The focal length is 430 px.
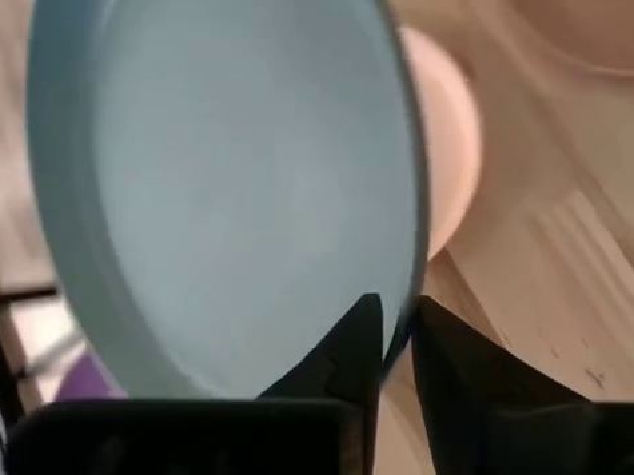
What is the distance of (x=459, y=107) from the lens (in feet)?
0.882

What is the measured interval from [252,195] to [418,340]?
7.8cm

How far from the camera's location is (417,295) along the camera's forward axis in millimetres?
93

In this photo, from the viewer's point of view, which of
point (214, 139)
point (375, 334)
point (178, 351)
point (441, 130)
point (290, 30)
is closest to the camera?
point (375, 334)

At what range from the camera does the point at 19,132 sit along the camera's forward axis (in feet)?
1.457

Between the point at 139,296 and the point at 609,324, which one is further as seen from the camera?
the point at 609,324

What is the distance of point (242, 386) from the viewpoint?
0.154m

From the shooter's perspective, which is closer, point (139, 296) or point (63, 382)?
point (139, 296)

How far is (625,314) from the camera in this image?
9.26 inches

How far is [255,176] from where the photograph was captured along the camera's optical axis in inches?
5.60

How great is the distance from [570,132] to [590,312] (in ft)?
0.363

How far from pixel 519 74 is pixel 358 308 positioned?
241 mm

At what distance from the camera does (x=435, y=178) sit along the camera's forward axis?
0.283 m

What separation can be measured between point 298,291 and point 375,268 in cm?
3.2

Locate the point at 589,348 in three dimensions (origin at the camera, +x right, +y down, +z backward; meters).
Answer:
(0.163, 0.067, -0.242)

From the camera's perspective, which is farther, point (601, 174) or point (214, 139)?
point (601, 174)

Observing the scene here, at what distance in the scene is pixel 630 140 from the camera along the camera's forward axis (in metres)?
0.237

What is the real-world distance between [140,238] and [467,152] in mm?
194

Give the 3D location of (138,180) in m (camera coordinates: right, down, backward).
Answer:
(-0.070, -0.023, -0.180)

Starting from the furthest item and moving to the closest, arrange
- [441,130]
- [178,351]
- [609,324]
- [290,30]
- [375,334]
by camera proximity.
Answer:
[441,130] → [609,324] → [178,351] → [290,30] → [375,334]

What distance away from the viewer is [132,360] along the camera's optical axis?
0.587 ft

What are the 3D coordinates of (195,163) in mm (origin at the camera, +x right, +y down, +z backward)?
(-43, -26, -159)

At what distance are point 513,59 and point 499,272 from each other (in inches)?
5.42
